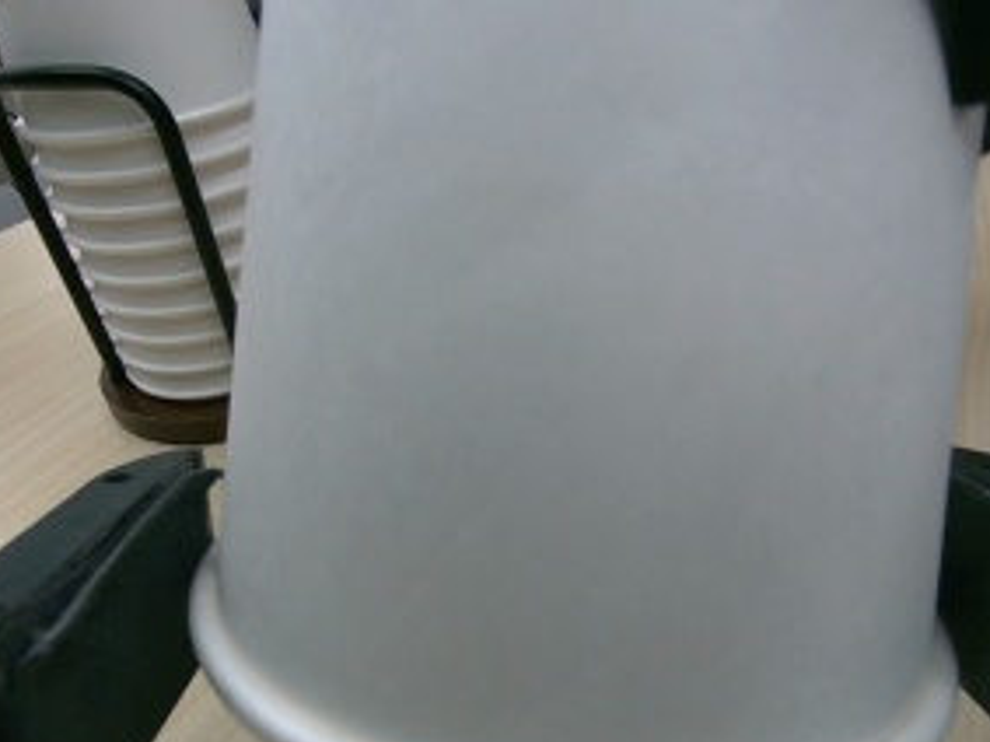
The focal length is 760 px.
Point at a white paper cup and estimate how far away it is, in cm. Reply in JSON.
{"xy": [582, 435], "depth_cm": 5.6}
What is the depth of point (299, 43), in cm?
6.1
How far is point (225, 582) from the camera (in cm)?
7.6
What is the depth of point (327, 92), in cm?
5.9
